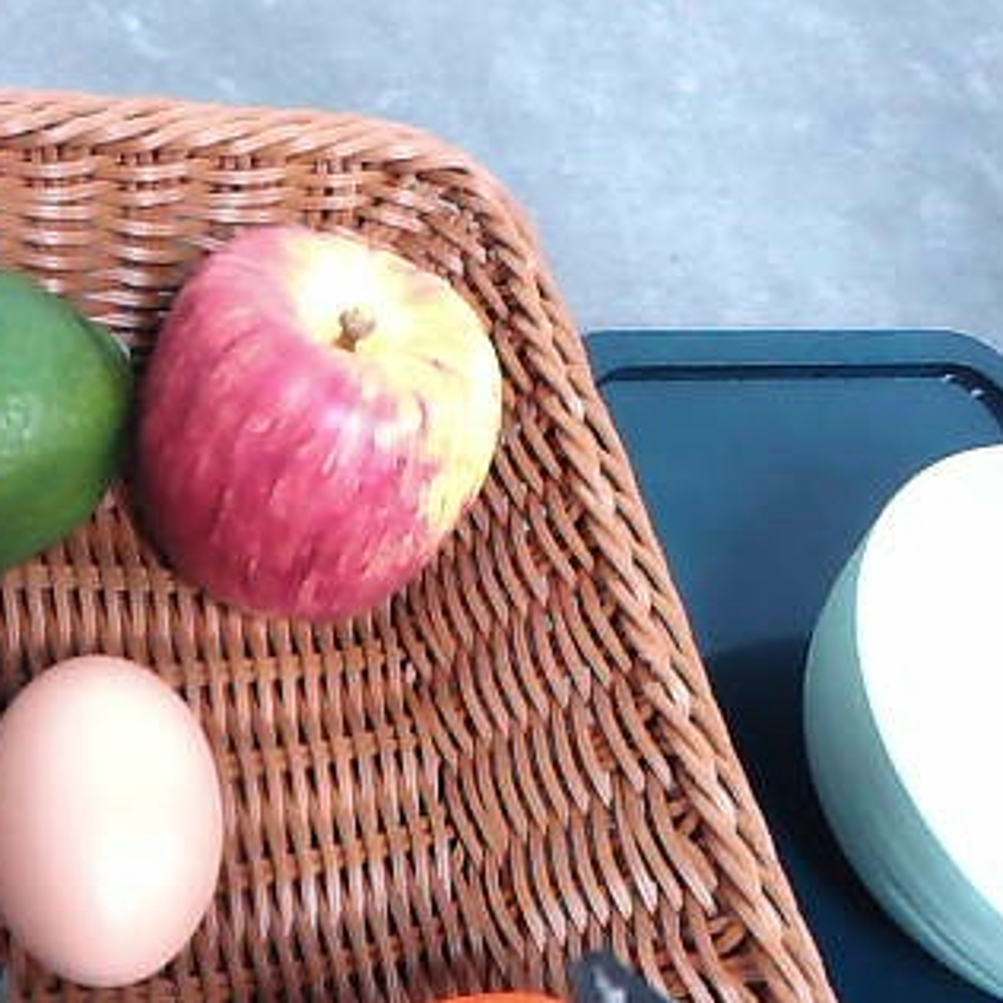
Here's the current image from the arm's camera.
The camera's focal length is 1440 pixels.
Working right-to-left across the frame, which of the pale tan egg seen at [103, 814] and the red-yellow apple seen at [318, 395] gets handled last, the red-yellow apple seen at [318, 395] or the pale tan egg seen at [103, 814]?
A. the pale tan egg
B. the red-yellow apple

A. the pale tan egg

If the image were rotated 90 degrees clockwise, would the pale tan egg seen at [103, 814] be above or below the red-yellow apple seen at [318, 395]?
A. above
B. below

A. above

